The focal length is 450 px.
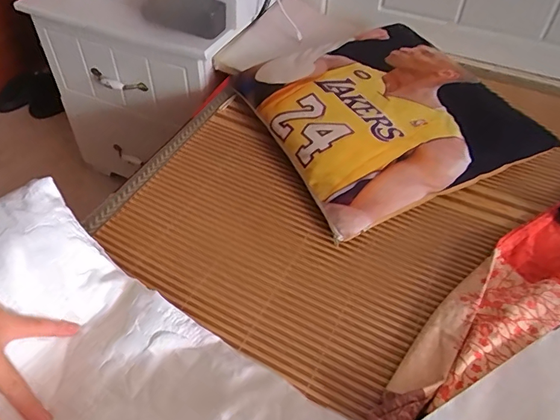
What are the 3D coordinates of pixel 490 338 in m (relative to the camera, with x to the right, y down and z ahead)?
(0.206, 0.126, 0.452)

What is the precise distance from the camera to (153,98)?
3.021 ft

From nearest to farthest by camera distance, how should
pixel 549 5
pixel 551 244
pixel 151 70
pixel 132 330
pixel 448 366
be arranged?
pixel 132 330
pixel 448 366
pixel 551 244
pixel 549 5
pixel 151 70

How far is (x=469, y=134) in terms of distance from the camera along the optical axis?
0.604 meters

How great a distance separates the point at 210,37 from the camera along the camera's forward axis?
2.690 feet

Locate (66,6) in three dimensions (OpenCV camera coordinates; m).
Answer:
(-0.430, -0.410, 0.885)

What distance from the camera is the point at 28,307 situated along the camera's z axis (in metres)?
0.386

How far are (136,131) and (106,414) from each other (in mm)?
769

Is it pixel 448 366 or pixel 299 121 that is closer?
pixel 448 366

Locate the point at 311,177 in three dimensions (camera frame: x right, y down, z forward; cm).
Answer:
(4.1, -4.4, 59.9)

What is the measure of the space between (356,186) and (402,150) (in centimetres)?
8.5

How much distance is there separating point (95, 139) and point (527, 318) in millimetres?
968

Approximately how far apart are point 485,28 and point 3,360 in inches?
34.77

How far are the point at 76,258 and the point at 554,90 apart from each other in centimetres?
75.1

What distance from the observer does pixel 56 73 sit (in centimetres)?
101.3

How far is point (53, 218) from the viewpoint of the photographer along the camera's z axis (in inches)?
16.62

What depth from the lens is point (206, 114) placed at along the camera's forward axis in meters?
0.765

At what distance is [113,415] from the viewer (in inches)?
13.66

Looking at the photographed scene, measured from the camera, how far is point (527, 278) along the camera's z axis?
0.525 meters

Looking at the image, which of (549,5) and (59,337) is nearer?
(59,337)

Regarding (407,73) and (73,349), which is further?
(407,73)

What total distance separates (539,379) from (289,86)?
480 mm

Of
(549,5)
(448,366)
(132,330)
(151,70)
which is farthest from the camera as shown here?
(151,70)
